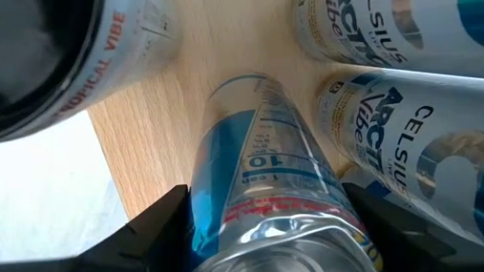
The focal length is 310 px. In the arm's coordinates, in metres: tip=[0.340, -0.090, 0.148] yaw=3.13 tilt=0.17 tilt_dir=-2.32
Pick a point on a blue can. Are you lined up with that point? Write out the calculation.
Blue can: at (265, 258)
Where the gripper would land: (266, 204)
Offset right in the image ≈ -0.008 m
Offset up in the image ≈ 0.004 m
Image right, in the arm's axes = (cos(yaw), sin(yaw)) = (cos(3.13), sin(3.13)) = (-1.000, 0.012)
Image up, in the arm's axes = (-sin(yaw), cos(yaw)) = (-0.012, -1.000)
Move = offset right · image right + offset up · image up = -0.008 · (-1.000, 0.012) + 0.004 · (-0.012, -1.000) = (0.008, -0.004) m
New position = tip + move = (0.340, -0.090) + (0.008, -0.004) = (0.348, -0.094) m
Length of the move = √(0.008² + (-0.004)²) = 0.009 m
Lined up (within 0.02 m)? 0.009 < 0.02, so yes
